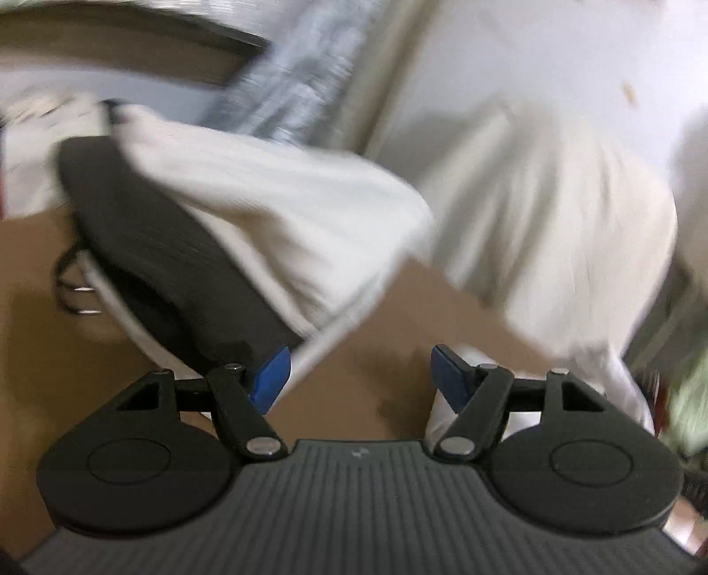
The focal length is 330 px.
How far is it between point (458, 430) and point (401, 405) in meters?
0.309

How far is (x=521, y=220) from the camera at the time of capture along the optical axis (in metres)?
0.742

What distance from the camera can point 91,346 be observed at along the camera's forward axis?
0.226m

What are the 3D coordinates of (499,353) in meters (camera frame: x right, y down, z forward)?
(0.261, 0.125, 0.550)

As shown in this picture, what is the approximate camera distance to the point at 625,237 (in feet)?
2.153

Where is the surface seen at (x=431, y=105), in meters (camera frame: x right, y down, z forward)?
(0.295, -0.701, 1.127)

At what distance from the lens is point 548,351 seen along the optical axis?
0.771 meters

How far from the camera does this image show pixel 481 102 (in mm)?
1034

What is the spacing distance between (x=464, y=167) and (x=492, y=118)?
18.5 cm

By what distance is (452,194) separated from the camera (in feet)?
2.828

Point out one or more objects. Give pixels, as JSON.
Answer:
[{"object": "piled clothes", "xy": [248, 221]}]

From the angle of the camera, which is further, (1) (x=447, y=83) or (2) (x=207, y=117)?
(1) (x=447, y=83)

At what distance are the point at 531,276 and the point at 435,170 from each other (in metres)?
0.399

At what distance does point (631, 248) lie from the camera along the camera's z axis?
65.5cm

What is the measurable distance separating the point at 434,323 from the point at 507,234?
1.273 ft

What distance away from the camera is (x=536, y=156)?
0.717 metres

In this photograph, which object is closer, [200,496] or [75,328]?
[200,496]

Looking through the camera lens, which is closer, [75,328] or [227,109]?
[75,328]
